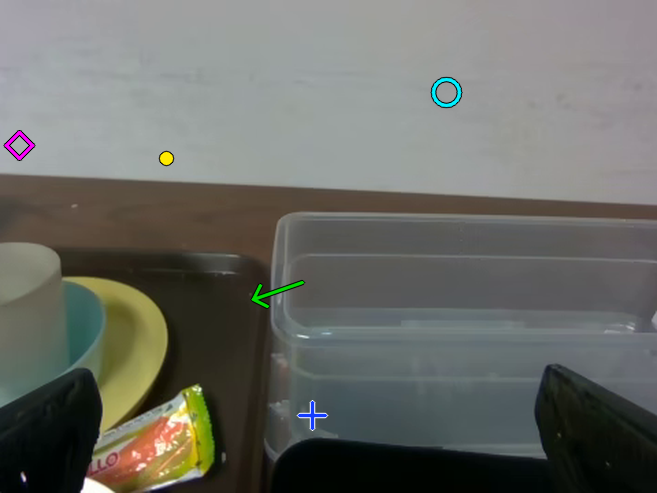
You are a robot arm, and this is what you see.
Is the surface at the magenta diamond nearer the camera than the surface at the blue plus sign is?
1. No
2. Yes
1
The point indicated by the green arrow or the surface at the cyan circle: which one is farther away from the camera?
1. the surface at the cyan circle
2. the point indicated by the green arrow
1
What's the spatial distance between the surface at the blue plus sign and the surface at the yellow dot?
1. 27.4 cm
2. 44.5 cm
2
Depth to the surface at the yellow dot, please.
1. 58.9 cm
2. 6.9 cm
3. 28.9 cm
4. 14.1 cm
1
